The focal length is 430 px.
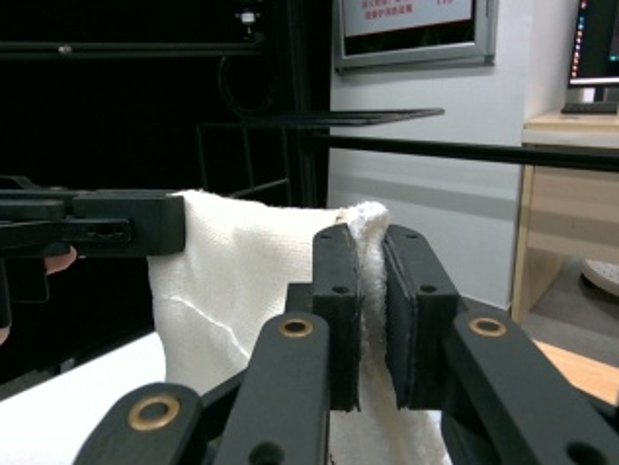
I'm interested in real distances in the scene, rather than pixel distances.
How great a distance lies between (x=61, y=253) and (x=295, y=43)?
1.387 meters

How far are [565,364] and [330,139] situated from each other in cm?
112.2

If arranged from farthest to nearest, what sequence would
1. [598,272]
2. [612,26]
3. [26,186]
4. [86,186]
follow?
[598,272] → [612,26] → [86,186] → [26,186]

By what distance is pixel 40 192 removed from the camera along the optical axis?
18.5cm

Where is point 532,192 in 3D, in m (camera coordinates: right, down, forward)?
(0.730, -0.131, 1.355)

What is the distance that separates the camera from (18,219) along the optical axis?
0.156 m

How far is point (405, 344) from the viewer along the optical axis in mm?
79

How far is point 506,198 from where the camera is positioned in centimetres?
138.2

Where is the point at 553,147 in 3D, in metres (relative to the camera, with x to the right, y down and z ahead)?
(0.729, -0.254, 1.230)

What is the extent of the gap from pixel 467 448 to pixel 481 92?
1.445 metres

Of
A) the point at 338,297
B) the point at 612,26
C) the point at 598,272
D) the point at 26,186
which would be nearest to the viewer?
the point at 338,297

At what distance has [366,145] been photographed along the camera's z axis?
135.6 centimetres

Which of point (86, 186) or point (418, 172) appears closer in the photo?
point (86, 186)

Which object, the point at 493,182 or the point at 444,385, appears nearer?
the point at 444,385

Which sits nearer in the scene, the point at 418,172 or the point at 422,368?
the point at 422,368

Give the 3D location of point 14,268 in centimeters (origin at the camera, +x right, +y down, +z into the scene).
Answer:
(-12.5, 1.5, 18.4)

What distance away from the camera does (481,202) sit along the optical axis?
144.7cm

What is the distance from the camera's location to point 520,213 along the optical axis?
54.47 inches

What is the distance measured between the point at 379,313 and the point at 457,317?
24 mm

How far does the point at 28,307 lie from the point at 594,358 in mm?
1788

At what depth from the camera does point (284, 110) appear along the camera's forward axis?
58.54 inches

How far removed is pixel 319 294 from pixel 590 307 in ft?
6.193

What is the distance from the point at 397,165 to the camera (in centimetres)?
163.2
